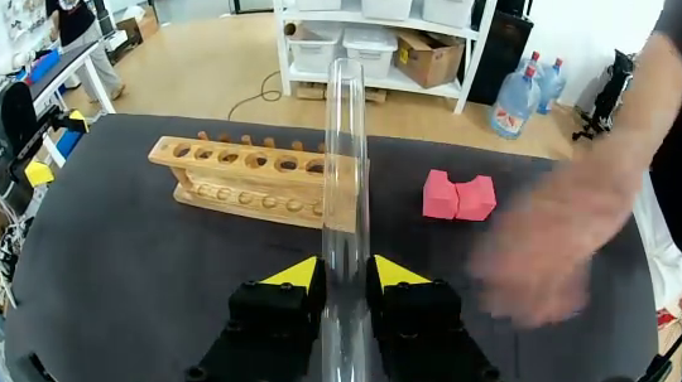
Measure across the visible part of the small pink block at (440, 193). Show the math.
Physical size: about 5.4 cm
Opposite edges: (440, 170), (440, 217)
Size in the image = 217 - 170 = 47 px
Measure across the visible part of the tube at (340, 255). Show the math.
Physical size: about 1.9 cm
Opposite edges: (323, 255), (368, 255)
Size in the image = 368 - 323 = 45 px
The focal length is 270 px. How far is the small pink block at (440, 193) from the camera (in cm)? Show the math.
Distance from the camera = focal length * physical size / size in the image = 270 * 5.4 / 47 = 31.0 cm
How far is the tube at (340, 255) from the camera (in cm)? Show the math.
Distance from the camera = focal length * physical size / size in the image = 270 * 1.9 / 45 = 11.4 cm
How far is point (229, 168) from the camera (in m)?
0.231
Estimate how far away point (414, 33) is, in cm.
146.1
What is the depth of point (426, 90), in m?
1.546
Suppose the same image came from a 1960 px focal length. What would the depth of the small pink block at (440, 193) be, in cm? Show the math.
Distance from the camera = focal length * physical size / size in the image = 1960 * 5.4 / 47 = 225.2 cm
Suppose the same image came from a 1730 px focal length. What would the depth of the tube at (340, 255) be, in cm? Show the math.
Distance from the camera = focal length * physical size / size in the image = 1730 * 1.9 / 45 = 73.0 cm
